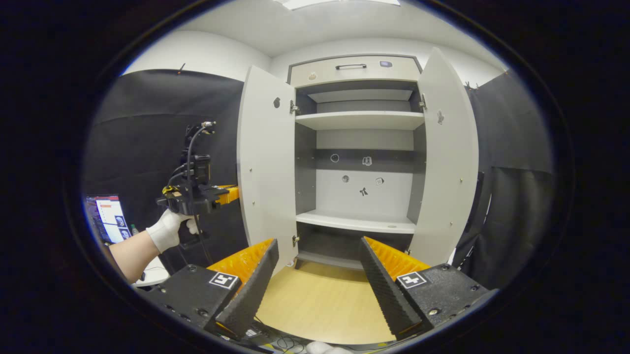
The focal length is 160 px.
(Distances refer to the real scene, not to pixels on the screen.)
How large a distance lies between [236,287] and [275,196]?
459 millimetres

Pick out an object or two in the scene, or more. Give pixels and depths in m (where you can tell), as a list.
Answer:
- drawer (352,71): 0.451 m
- shoe cabinet (362,121): 0.567 m
- lit screen (108,216)
- wooden floor (319,304)

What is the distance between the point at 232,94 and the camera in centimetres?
91.7

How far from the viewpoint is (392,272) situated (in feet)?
0.267

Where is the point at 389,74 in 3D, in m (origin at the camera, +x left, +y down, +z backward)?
(-0.264, -0.434, -0.403)

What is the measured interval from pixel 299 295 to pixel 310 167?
0.756m

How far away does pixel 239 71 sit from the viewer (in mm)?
1128

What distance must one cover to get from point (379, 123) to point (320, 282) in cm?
90.3

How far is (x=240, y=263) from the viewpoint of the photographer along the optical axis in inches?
3.60

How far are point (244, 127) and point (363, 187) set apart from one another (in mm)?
701

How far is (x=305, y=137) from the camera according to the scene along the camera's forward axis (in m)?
0.732

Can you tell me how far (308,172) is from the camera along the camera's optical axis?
0.803 metres

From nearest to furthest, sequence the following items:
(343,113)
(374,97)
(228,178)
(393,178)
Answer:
(343,113) < (374,97) < (393,178) < (228,178)

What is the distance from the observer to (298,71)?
1.721 ft

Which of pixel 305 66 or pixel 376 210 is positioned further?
pixel 376 210

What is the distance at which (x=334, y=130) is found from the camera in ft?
2.756

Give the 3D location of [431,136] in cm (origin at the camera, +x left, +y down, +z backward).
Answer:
(-34.3, -15.1, -36.4)

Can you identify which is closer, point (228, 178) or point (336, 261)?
point (336, 261)
